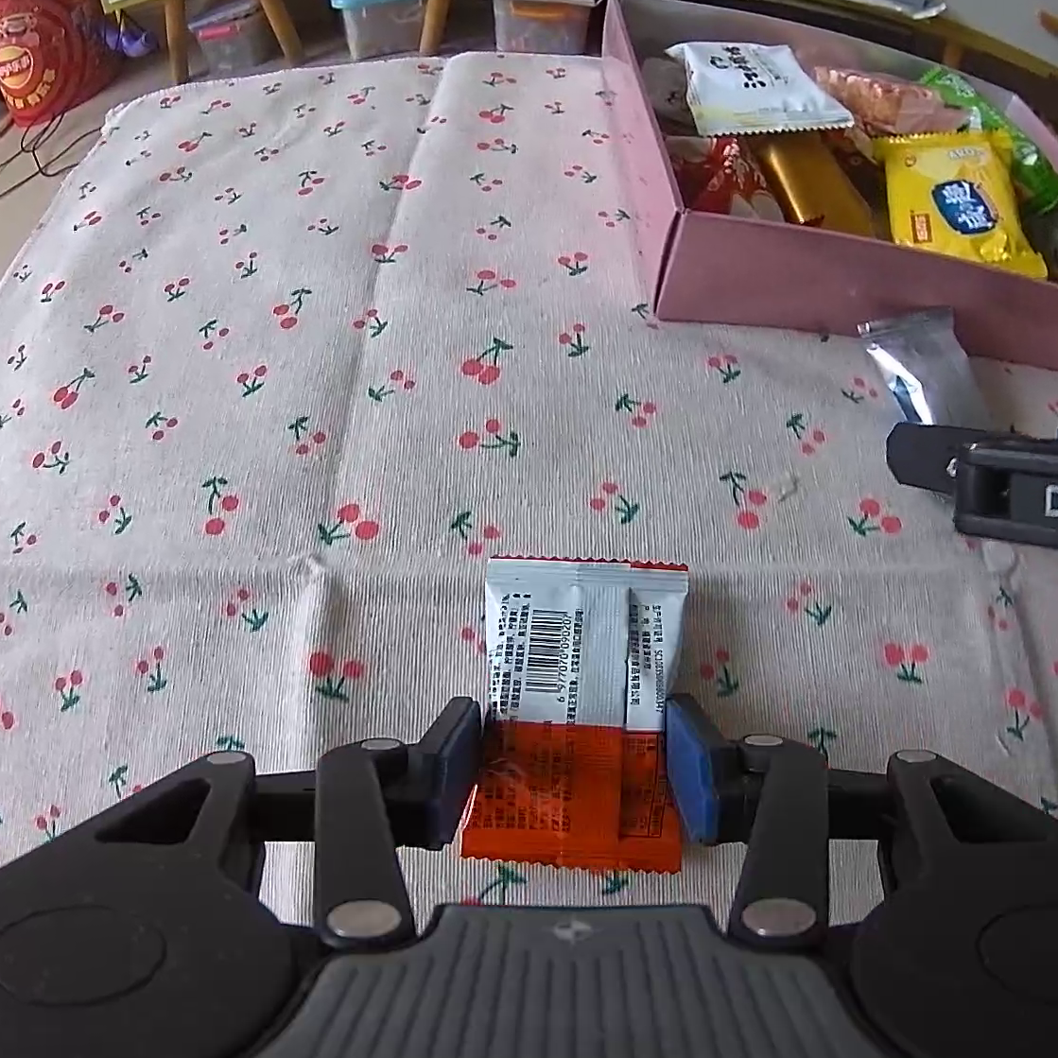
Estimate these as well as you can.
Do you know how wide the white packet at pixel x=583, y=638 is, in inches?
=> around 1.7 inches
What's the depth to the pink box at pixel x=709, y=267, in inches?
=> around 7.8 inches
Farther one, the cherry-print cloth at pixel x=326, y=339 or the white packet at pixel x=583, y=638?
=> the cherry-print cloth
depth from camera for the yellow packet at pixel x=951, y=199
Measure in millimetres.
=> around 214 millimetres
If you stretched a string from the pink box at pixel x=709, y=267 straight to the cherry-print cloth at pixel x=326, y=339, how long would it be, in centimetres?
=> around 12.3 centimetres
